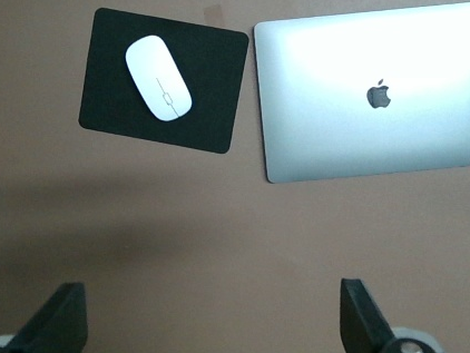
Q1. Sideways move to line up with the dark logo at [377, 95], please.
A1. 18.3 cm right

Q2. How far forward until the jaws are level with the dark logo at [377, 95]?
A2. 40.3 cm

